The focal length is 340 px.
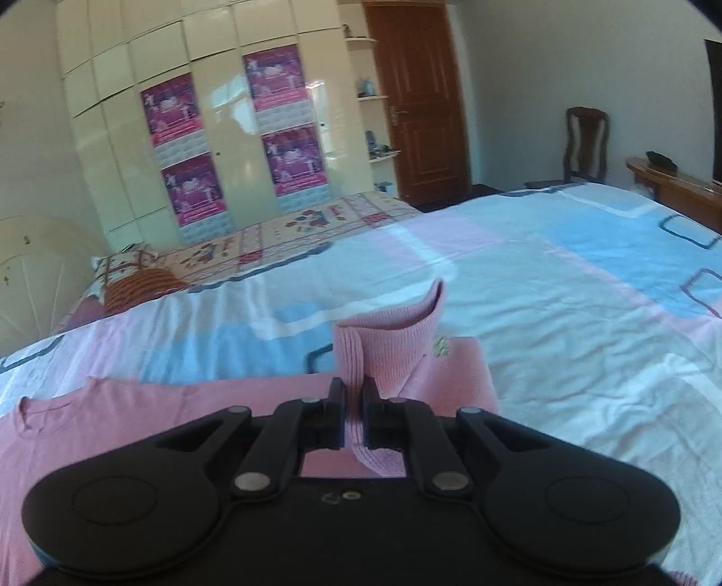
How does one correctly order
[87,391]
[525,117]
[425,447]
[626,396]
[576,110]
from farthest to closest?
[525,117]
[576,110]
[87,391]
[626,396]
[425,447]

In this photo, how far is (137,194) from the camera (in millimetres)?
1891

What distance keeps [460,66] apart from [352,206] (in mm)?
2178

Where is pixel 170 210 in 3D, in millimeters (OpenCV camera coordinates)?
(-1289, -688, 2027)

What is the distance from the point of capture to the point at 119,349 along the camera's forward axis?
0.373 metres

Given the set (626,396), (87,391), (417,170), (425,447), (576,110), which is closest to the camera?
(425,447)

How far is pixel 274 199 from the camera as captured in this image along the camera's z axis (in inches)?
87.71

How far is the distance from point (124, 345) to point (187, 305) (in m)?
0.109

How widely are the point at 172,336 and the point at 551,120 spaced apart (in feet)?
8.739

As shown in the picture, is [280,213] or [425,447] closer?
[425,447]

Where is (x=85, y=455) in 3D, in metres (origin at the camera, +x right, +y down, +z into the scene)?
(-0.253, 0.138, 0.217)

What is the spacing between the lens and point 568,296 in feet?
0.905

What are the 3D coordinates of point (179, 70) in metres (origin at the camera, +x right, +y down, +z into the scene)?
(-1.154, -1.570, 1.575)

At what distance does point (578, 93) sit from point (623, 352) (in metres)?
2.359

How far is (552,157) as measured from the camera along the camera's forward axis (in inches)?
80.04

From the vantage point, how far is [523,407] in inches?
7.81

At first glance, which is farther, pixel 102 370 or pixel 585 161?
pixel 585 161

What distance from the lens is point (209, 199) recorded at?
208.4cm

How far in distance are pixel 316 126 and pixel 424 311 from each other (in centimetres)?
230.9

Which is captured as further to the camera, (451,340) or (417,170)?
(417,170)

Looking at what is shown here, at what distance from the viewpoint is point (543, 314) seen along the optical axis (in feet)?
0.872

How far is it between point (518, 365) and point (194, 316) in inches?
14.68

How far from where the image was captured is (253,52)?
1.674 metres
